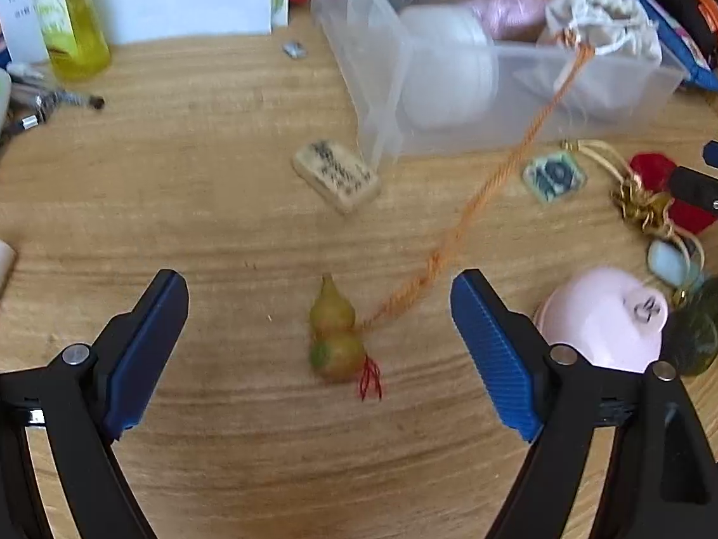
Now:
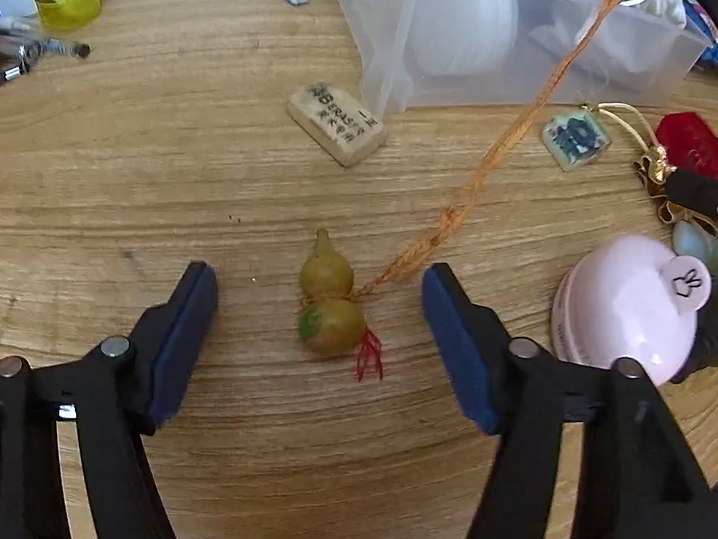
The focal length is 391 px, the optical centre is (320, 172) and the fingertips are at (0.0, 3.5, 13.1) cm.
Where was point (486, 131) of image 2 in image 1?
[472, 176]
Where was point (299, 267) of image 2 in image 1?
[308, 306]
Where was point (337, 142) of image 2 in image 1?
[338, 195]
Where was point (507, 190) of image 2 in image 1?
[490, 230]
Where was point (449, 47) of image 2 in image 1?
[437, 101]
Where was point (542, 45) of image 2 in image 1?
[526, 86]
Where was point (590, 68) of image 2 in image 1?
[570, 107]
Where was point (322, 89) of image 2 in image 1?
[322, 145]
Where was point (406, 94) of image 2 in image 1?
[398, 148]
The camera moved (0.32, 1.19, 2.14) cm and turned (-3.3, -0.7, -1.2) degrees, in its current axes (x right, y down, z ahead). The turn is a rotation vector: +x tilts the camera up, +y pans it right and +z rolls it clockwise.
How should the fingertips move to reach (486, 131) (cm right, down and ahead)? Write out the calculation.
Same point in image 1: (472, 176)
Lens distortion: too large to triangulate
Estimated depth ≈ 17.7 cm
Right of the camera ≈ 8.1 cm
Down from the camera ≈ -2.0 cm
From the fingertips = (right, down, depth) − fingertips = (8.1, -2.0, 17.7) − (0.0, 3.5, 13.1) = (8.1, -5.5, 4.6) cm
Between the fingers? no
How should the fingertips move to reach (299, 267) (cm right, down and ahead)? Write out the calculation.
Same point in image 1: (308, 306)
Lens distortion: too large to triangulate
Estimated depth ≈ 13.1 cm
Right of the camera = (x − centre x) × depth ÷ focal length = (299 − 320) × 13.1 ÷ 391 = -0.7 cm
Down from the camera = (y − centre y) × depth ÷ focal length = (267 − 172) × 13.1 ÷ 391 = 3.2 cm
From the fingertips = (right, down, depth) − fingertips = (-0.7, 3.2, 13.1) − (0.0, 3.5, 13.1) = (-0.7, -0.3, 0.0) cm
Between the fingers? yes
